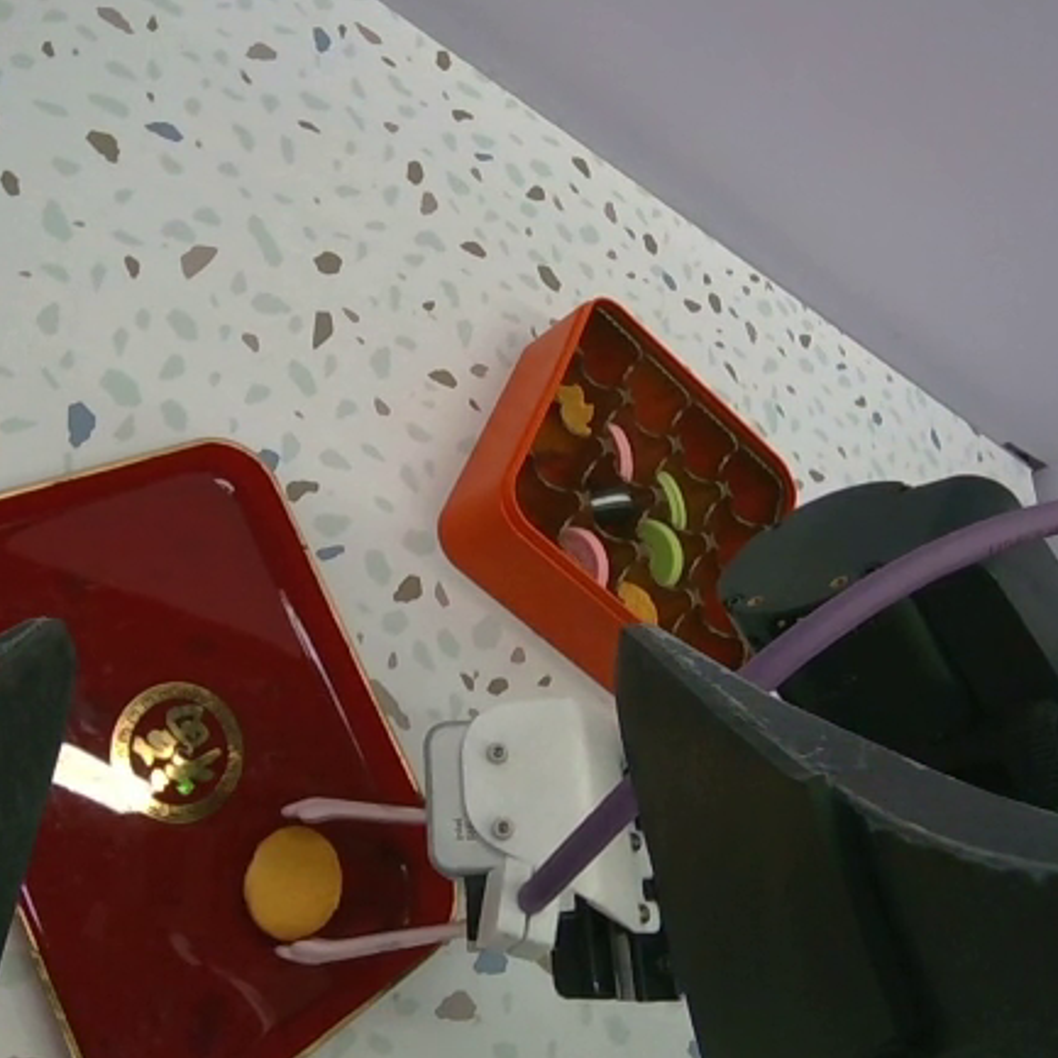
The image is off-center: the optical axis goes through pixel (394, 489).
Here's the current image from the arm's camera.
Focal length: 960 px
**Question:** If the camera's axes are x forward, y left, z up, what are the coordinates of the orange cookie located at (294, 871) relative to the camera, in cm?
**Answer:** (38.2, 4.0, -15.4)

